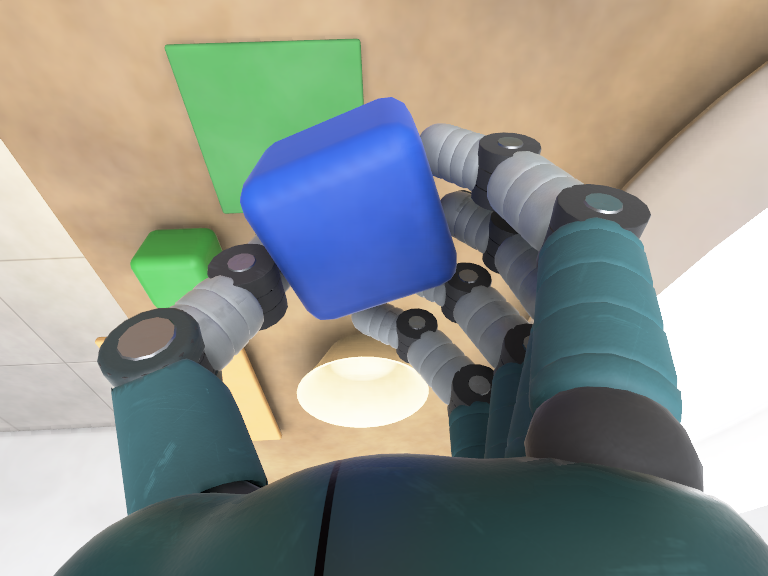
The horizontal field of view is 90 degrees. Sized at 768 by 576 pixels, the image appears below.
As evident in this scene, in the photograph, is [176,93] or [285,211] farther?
[176,93]

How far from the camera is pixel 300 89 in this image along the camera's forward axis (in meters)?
0.23

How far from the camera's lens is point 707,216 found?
0.690 ft

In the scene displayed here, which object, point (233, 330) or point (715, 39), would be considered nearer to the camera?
point (233, 330)

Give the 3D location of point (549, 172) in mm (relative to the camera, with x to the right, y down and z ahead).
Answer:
(38, -26, 88)

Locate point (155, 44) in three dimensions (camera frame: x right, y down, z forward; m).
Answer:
(-0.128, -0.136, 0.216)

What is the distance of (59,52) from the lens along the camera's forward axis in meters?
0.22

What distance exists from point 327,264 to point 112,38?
21.4cm

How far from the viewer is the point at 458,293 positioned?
0.13m

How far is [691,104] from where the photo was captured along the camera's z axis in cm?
25.2

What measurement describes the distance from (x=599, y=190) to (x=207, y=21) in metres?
0.23

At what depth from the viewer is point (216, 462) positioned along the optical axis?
73mm

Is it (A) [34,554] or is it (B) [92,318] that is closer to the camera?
(B) [92,318]

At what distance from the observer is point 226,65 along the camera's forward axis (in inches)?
8.73

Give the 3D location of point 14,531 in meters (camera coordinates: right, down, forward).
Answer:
(-1.733, 1.142, 1.807)

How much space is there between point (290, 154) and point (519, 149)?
0.198 feet

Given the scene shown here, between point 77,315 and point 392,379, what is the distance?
1.68m

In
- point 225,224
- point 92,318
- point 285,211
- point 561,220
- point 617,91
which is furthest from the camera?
point 92,318

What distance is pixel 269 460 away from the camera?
0.60 metres

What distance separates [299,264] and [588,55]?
230 millimetres

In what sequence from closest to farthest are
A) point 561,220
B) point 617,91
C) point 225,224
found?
point 561,220 < point 617,91 < point 225,224

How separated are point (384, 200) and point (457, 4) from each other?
0.18 metres

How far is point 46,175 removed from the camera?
0.871 ft
